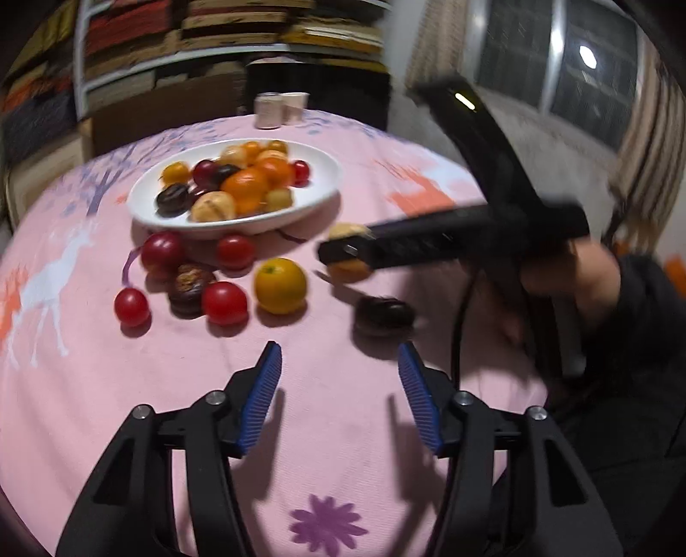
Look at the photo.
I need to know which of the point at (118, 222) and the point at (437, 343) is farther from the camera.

the point at (118, 222)

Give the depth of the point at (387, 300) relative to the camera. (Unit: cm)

16.2 cm

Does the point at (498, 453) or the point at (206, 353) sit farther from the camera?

the point at (206, 353)

